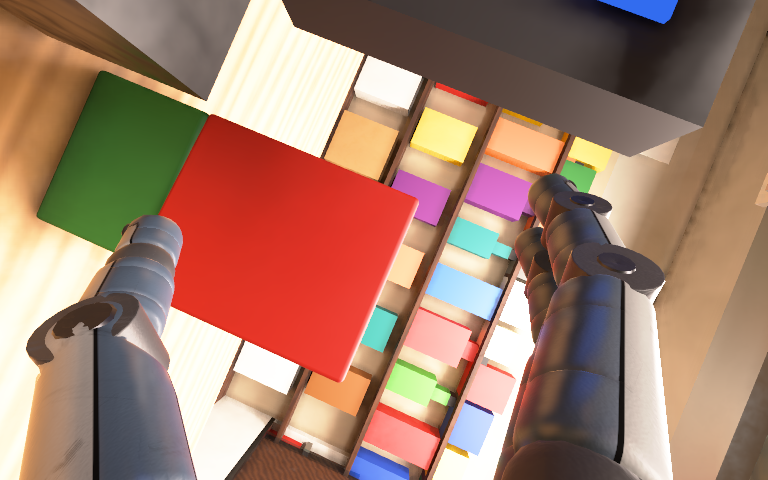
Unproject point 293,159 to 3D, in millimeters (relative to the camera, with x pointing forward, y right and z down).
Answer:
(301, -85, -75)

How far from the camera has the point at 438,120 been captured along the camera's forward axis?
218.2 centimetres

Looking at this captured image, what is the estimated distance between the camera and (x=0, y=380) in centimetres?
34.7

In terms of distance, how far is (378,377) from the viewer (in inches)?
88.28

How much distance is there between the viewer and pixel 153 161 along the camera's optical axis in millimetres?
308

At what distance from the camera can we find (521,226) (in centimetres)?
223.0

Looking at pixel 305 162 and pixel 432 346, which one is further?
pixel 432 346

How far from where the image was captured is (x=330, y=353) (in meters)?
0.281

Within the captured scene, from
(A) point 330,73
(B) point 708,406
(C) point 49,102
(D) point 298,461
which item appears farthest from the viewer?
(D) point 298,461

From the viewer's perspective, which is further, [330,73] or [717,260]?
[717,260]

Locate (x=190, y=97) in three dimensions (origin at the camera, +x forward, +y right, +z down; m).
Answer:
(0.435, -0.261, -0.193)

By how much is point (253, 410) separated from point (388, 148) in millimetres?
2046

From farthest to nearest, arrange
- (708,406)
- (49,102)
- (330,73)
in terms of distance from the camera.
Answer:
(708,406) > (330,73) > (49,102)

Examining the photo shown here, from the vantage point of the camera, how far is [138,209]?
1.007ft

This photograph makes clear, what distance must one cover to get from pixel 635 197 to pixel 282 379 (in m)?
2.914

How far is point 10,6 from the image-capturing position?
222 mm

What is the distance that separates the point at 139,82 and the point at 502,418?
2542mm

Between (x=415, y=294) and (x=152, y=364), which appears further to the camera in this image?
(x=415, y=294)

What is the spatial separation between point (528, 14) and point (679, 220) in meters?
3.190

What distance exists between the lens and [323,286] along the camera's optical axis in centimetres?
28.7

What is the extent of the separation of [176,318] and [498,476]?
2.296 ft

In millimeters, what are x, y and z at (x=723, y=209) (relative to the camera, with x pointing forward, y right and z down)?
(2208, 2329, -209)

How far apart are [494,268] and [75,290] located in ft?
7.112
